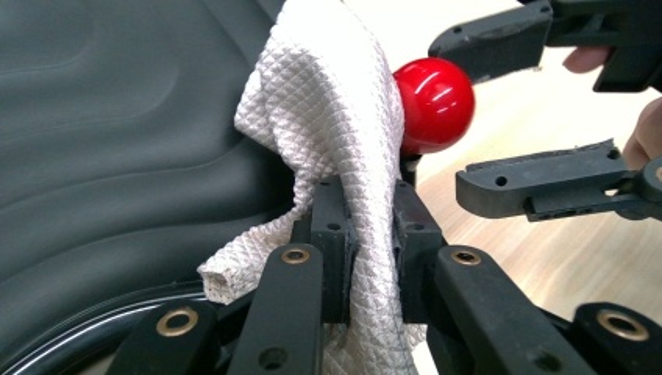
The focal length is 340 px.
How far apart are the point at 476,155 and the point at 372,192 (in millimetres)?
239

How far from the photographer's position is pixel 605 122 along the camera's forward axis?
0.331 metres

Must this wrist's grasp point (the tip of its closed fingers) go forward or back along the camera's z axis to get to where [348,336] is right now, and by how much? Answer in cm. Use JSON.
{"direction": "back", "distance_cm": 2.9}

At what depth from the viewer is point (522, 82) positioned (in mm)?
351

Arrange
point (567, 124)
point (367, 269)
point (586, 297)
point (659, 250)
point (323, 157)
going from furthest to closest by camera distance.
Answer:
point (567, 124) > point (659, 250) > point (586, 297) > point (323, 157) > point (367, 269)

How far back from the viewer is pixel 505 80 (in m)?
0.349

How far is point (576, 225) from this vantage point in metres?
0.268

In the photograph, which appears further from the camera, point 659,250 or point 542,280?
point 659,250

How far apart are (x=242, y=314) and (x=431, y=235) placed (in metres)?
0.045

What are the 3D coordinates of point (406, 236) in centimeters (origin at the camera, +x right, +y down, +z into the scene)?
(1.8, 1.2, 7.8)

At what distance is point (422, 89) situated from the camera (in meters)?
0.095

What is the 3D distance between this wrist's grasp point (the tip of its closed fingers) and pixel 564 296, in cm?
20.9

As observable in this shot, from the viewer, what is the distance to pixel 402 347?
7.5 centimetres

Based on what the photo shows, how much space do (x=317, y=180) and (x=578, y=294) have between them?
0.232 m

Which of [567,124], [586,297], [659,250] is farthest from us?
[567,124]

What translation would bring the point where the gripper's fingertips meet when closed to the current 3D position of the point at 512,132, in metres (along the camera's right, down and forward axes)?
(0.160, -0.058, 0.199)

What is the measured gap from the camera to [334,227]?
0.268 feet

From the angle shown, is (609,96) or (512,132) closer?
(512,132)

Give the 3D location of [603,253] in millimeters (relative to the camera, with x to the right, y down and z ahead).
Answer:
(211, 51, 257)

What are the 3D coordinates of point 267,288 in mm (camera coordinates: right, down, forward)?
(-11, 19, 63)

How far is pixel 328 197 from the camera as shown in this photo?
9.4cm

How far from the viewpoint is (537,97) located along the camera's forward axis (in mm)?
340

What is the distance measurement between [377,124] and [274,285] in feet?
0.150

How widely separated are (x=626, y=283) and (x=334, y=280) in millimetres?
278

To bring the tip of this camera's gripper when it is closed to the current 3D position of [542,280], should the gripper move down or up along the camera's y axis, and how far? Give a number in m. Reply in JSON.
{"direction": "down", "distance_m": 0.060}

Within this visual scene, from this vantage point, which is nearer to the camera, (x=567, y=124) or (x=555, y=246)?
(x=555, y=246)

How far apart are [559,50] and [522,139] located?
167 mm
